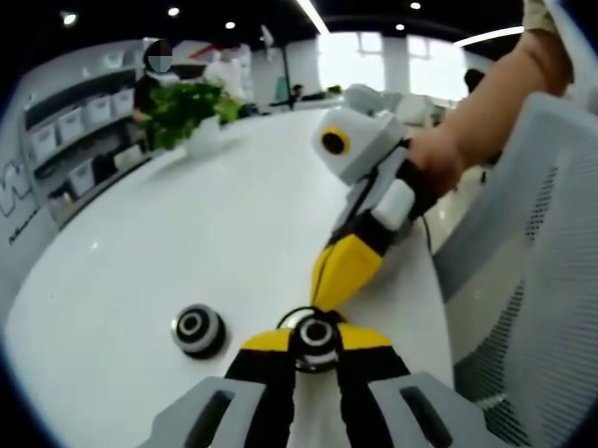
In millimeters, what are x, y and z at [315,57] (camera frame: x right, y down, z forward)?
(299, -3802, 3734)

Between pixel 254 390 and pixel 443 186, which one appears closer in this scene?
pixel 254 390

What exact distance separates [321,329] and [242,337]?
6.3 centimetres

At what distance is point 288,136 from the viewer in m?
0.681

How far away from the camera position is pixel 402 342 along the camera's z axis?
11.8 cm

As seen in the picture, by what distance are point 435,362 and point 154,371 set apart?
21.3cm

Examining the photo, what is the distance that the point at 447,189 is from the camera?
17.5cm

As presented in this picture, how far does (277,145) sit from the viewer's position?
0.585m

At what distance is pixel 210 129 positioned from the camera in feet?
2.066

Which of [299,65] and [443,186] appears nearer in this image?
[443,186]

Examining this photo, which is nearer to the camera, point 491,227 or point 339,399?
point 339,399

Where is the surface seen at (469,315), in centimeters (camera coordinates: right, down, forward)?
(89.1, 48.1, 77.3)

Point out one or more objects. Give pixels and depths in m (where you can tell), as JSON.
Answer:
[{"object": "thin black rubber ring", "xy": [284, 317]}, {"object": "metal wheel", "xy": [317, 337], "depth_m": 0.118}]

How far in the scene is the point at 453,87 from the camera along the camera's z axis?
10.139ft

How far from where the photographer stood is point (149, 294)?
0.183m

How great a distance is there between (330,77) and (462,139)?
196.31 inches

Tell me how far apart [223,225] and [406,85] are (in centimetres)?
513.0

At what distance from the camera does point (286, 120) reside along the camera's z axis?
108.0 cm
